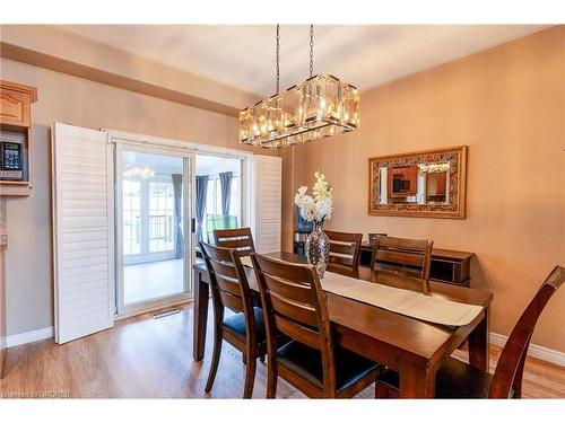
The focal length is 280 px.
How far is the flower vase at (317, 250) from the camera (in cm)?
193.9
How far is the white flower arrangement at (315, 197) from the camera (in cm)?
188.4
